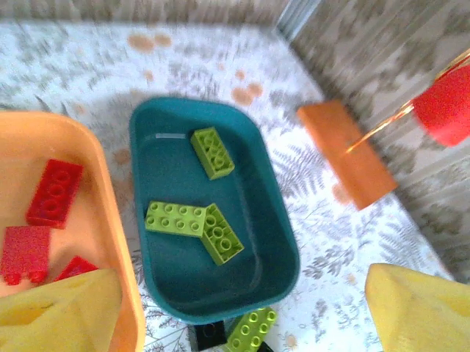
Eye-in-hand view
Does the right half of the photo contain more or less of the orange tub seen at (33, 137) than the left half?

less

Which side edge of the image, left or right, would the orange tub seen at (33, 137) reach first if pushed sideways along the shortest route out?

left

